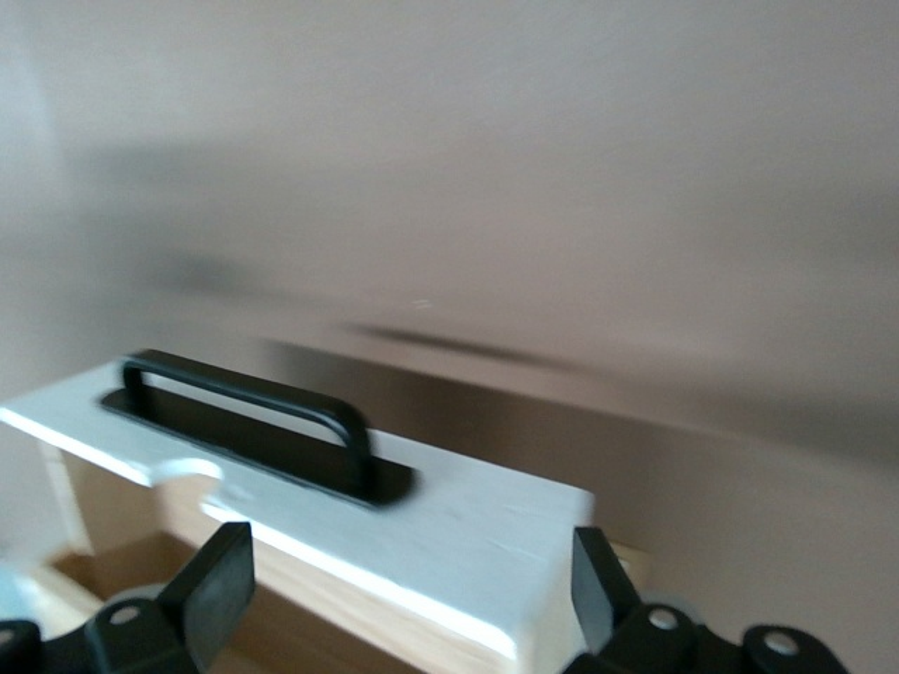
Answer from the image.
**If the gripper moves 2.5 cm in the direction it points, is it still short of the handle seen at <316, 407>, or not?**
yes

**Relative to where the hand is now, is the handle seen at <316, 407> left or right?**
left

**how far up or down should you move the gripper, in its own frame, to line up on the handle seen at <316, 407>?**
up 2.5 cm

